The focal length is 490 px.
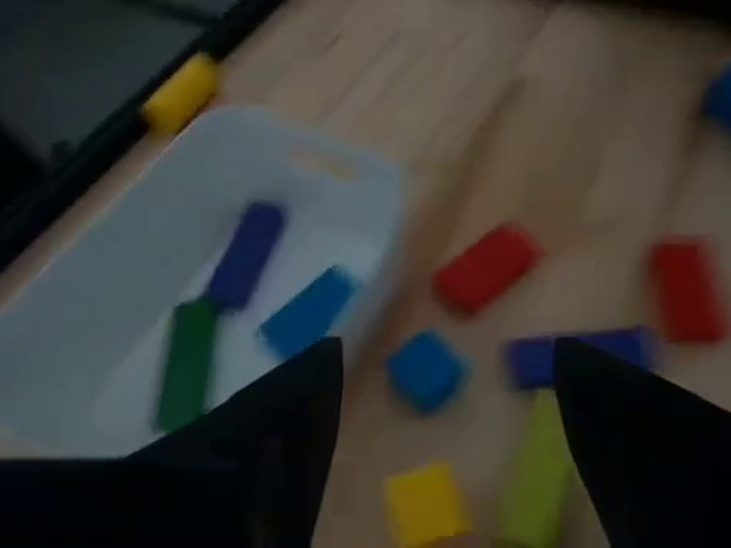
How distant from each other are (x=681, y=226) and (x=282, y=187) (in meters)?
0.255

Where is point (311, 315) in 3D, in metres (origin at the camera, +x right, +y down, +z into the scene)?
(-0.030, 0.024, 0.283)

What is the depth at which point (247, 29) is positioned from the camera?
0.472 m

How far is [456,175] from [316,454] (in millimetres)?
287

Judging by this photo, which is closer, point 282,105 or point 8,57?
point 282,105

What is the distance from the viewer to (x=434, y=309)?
0.964 feet

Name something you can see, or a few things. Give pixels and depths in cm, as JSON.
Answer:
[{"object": "blue cube", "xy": [424, 370], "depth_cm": 24.6}, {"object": "green bar", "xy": [189, 363], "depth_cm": 28.3}, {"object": "lime bar", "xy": [535, 463], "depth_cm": 22.6}, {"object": "yellow cube", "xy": [424, 498], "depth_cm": 21.4}]

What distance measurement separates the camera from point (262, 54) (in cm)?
45.8

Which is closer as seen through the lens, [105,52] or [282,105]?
[282,105]

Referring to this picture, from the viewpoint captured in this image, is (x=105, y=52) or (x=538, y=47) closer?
(x=538, y=47)

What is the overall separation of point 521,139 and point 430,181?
77 millimetres

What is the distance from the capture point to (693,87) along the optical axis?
1.155 ft

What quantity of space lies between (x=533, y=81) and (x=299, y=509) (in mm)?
388

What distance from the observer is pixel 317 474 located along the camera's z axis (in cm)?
8.9

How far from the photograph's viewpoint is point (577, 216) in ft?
1.018

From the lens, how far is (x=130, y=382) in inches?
11.91

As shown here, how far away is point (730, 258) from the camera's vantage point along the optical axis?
27.6 cm

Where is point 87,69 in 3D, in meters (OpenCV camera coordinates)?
(-1.081, -0.802, 2.023)
